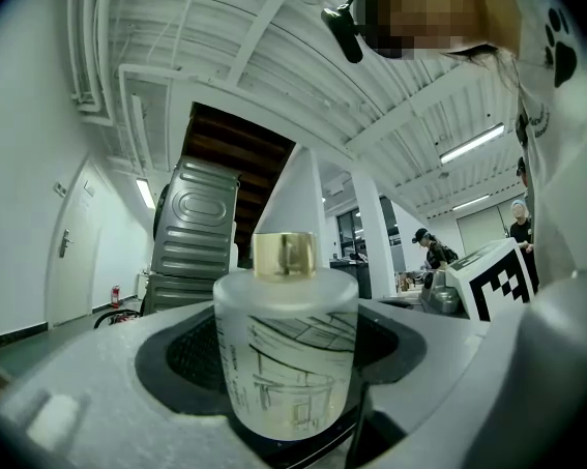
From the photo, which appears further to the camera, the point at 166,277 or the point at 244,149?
the point at 244,149

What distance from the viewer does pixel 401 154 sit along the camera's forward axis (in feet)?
6.88

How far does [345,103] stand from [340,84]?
0.23 meters

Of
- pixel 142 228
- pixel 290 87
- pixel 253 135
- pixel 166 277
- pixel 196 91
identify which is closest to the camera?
pixel 166 277

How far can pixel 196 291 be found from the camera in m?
0.78

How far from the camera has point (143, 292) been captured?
3136 mm

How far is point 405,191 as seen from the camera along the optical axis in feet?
10.16

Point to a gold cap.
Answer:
(284, 255)

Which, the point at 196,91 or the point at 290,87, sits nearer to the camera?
the point at 196,91

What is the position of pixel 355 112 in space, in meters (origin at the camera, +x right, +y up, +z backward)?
(0.740, 1.396, -1.448)

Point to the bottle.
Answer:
(285, 347)

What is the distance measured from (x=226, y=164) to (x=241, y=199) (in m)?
0.52

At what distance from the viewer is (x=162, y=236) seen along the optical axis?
72.3 centimetres

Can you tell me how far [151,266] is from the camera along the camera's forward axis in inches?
25.97

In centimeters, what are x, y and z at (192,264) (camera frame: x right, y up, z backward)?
(-59.0, -18.3, -80.3)

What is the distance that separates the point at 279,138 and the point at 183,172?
132.5 cm

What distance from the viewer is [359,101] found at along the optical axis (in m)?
1.32

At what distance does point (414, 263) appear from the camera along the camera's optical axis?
490.2 cm

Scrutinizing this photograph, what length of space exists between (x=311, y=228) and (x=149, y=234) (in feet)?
14.74
